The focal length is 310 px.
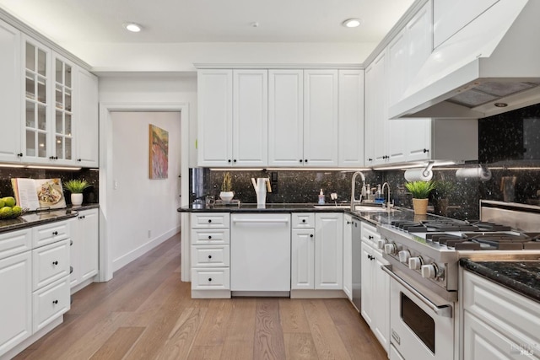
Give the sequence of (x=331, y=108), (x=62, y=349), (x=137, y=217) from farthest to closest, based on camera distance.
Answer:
(x=137, y=217) → (x=331, y=108) → (x=62, y=349)

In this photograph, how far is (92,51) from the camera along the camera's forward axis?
3764 mm

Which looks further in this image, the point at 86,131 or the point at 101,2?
the point at 86,131

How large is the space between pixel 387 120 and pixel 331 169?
39.6 inches

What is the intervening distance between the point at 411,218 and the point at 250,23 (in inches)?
98.0

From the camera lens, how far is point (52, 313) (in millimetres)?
2535

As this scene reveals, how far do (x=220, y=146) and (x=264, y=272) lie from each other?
1459mm

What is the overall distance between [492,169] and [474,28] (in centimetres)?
89

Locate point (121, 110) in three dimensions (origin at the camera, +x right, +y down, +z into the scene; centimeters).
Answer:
(-185, -86, 389)

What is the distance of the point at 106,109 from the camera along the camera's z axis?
3.83 m

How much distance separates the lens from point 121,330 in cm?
258

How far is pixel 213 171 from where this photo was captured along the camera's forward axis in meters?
3.86

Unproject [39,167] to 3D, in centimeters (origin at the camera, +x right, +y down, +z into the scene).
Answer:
(-238, -13, 321)

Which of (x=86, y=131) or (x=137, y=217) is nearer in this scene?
(x=86, y=131)

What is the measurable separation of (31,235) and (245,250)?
1810 millimetres

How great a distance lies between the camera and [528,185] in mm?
1711

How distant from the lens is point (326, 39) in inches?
144

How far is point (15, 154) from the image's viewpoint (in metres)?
2.60

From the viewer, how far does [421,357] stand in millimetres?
1555

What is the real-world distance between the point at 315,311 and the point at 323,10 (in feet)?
9.48

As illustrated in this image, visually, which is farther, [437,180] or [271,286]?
[271,286]

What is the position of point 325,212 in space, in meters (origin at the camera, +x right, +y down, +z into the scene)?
(0.57, 0.34, 3.22)

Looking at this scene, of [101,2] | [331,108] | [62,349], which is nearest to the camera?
[62,349]
